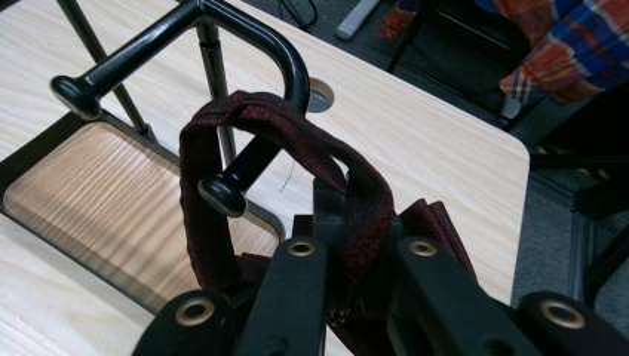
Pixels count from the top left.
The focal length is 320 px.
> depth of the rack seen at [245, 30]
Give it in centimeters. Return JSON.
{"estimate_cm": 10.3}
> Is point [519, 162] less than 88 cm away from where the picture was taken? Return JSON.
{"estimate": true}
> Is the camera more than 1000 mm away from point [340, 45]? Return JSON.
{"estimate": true}
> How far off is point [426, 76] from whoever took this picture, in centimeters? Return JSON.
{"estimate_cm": 122.2}
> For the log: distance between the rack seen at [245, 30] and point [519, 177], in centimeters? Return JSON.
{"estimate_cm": 34.9}
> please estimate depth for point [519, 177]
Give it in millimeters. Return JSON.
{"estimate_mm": 347}
